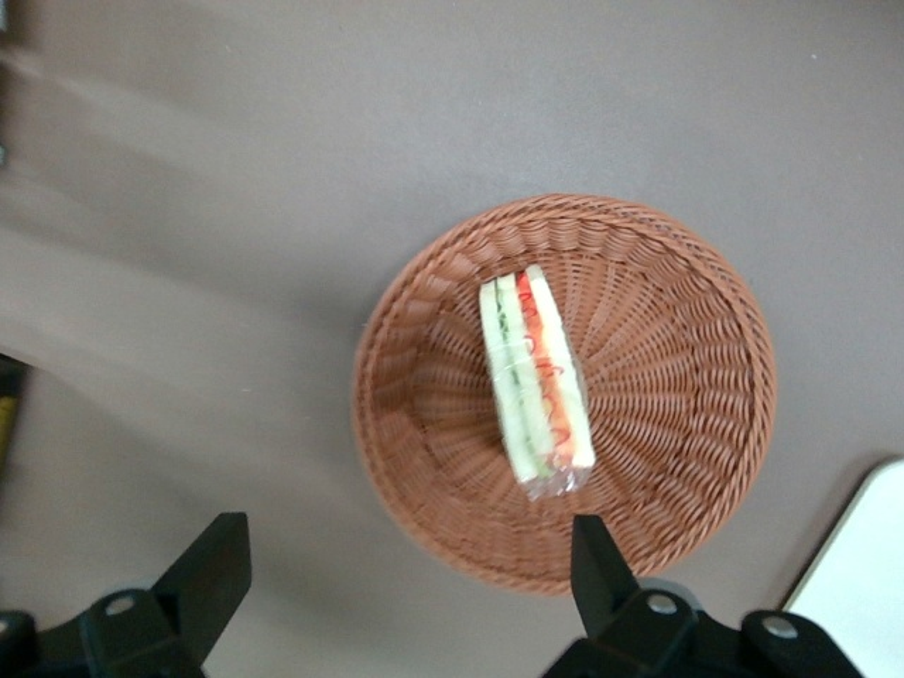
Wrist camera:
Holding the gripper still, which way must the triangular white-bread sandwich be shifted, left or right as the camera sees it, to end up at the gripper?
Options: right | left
left
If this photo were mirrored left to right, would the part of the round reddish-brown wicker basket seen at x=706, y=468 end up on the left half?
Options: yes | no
yes
